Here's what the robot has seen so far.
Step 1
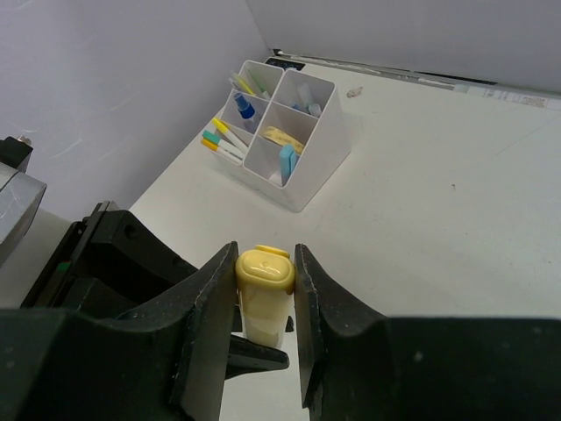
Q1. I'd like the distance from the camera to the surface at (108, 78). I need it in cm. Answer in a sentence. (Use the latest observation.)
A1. That's 61.2 centimetres.

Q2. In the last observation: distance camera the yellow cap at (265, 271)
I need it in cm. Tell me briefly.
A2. Roughly 12.6 centimetres.

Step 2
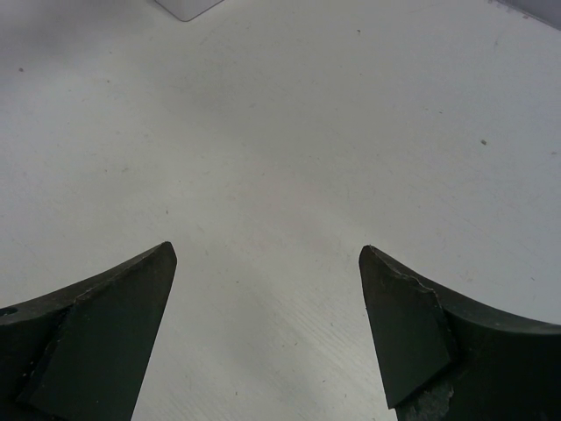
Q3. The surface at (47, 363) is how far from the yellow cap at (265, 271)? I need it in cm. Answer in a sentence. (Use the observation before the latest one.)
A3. They're about 9.4 centimetres apart.

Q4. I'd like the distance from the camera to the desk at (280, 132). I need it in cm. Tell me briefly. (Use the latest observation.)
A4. Depth: 36.5 centimetres.

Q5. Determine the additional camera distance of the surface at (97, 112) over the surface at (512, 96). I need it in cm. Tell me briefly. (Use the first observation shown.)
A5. About 13.6 centimetres.

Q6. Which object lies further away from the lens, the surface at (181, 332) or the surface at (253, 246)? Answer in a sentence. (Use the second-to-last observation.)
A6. That's the surface at (253, 246).

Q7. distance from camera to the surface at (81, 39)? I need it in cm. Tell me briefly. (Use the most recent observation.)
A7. Somewhere near 42.0 centimetres.

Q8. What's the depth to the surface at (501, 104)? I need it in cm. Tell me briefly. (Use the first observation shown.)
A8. Maybe 48.5 centimetres.

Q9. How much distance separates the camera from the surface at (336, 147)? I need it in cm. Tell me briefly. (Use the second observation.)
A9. Roughly 35.8 centimetres from the viewpoint.

